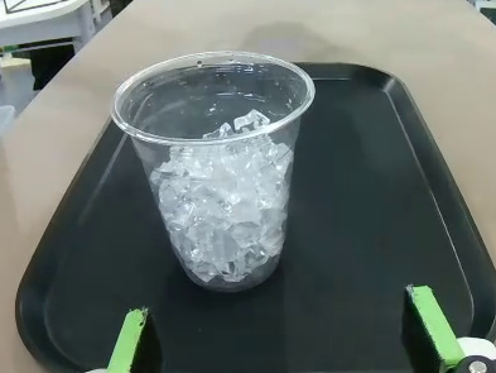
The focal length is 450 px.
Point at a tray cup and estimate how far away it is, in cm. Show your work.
Position in the image: (211, 120)
Edge pixels: (179, 262), (223, 52)
Apparent size = √((223 - 179)² + (262 - 52)²) = 215 px
Physical size ≈ 11.2 cm
Depth = focal length · physical size / apparent size = 450 · 11.2 / 215 = 23.4 cm
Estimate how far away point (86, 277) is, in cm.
24.4
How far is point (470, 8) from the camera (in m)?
0.653
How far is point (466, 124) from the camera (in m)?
0.367
